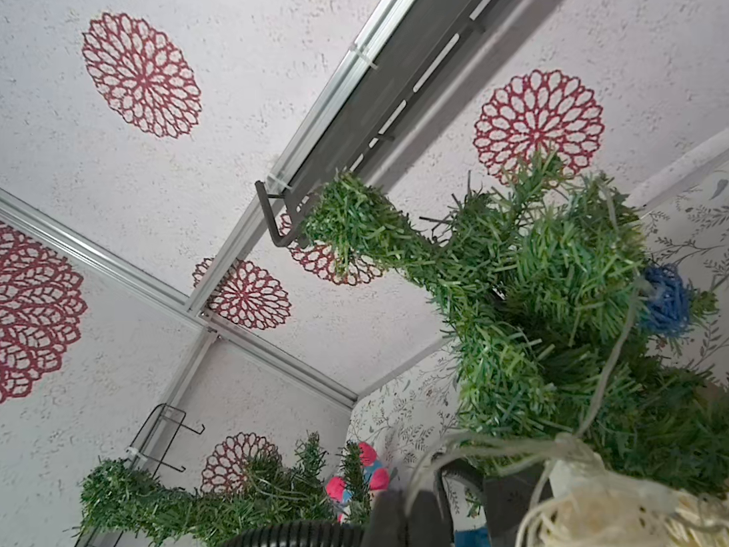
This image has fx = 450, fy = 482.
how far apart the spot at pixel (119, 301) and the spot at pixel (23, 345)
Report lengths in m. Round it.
Around 0.17 m.
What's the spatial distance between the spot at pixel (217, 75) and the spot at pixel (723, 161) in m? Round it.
Around 0.67 m.
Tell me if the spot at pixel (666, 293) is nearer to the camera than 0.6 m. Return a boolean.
True
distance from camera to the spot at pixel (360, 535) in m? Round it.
Around 0.13 m.
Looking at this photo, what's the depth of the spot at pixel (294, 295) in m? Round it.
Around 0.94 m.
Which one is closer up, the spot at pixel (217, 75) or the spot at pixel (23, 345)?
The spot at pixel (217, 75).
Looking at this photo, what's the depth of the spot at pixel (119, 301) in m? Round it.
Around 0.96 m.
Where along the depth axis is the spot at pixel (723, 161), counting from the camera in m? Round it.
Around 0.50 m.
